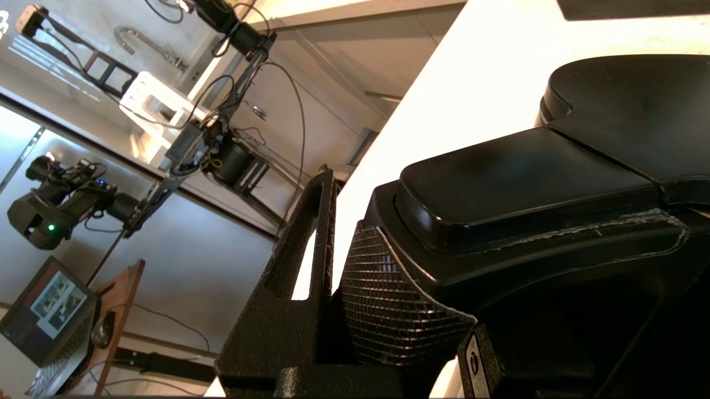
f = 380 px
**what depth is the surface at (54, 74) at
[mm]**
1475 mm

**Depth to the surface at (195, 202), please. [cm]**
146.8 cm

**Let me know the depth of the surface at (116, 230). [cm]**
136.5 cm

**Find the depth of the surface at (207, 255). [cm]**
157.6 cm

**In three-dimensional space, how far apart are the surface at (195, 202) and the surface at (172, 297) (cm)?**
42.2 cm

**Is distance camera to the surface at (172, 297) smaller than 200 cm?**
yep

